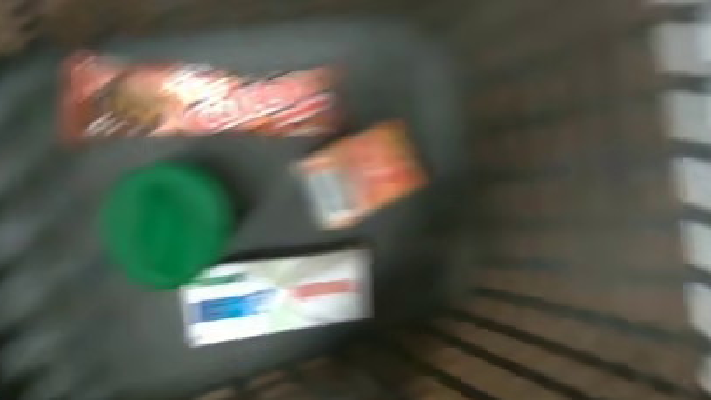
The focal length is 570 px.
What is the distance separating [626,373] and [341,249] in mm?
187

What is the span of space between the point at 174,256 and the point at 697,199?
0.831 feet

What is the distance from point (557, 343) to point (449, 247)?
119mm

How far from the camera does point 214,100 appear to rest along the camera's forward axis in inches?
14.48

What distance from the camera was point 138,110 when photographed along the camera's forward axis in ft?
1.140

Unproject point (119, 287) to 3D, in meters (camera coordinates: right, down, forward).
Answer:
(-0.149, 0.055, 0.341)

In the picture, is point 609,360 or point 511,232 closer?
point 609,360

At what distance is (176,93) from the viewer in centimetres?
35.7

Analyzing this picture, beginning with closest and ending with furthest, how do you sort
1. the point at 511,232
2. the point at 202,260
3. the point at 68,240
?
the point at 202,260 < the point at 68,240 < the point at 511,232

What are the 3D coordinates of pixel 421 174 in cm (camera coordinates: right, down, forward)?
(4.8, -1.8, 43.1)

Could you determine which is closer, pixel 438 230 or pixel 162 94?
pixel 162 94

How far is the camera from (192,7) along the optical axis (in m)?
0.328

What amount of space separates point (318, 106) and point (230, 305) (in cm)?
14.9

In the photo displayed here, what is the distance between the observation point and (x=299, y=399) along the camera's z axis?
0.330 m

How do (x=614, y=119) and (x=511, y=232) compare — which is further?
(x=511, y=232)

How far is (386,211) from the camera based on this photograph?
420 millimetres

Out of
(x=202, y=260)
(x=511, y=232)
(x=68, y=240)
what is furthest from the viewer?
(x=511, y=232)

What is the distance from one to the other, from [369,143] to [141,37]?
0.163 m

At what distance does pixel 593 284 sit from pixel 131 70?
305 millimetres

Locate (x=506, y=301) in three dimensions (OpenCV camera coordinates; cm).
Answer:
(10.4, 7.1, 39.9)

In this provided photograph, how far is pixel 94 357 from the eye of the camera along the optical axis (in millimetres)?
332

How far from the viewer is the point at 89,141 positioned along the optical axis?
336 millimetres

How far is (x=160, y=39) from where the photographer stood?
354 mm
